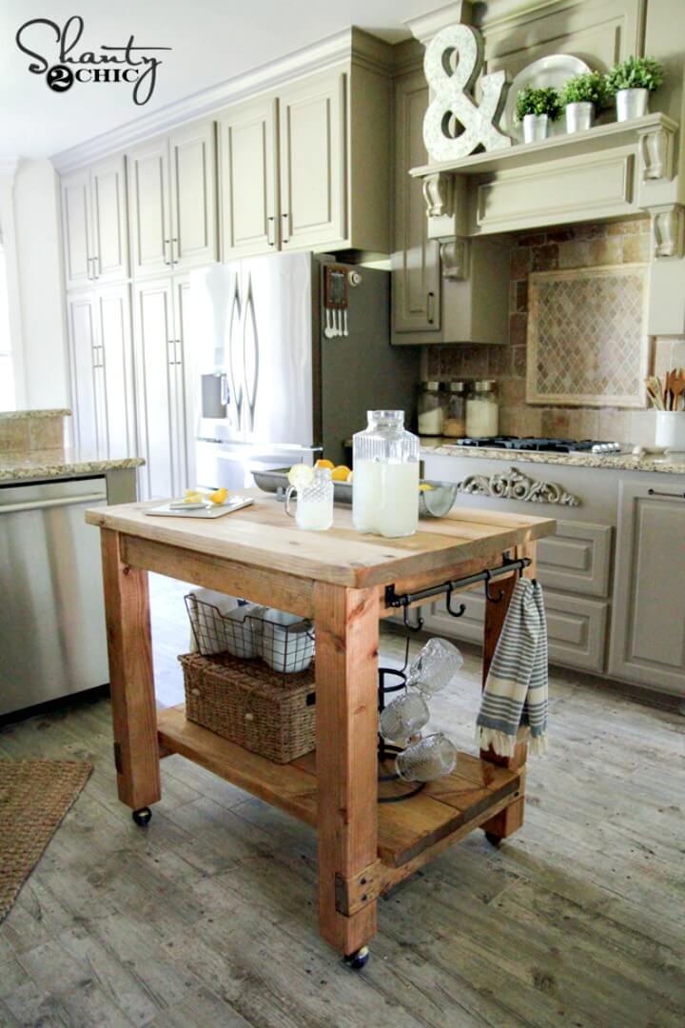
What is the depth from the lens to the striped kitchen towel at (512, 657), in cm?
167.7
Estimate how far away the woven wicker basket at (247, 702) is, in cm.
188.3
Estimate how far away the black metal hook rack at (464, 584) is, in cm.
157.9
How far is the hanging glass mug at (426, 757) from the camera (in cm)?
176.9
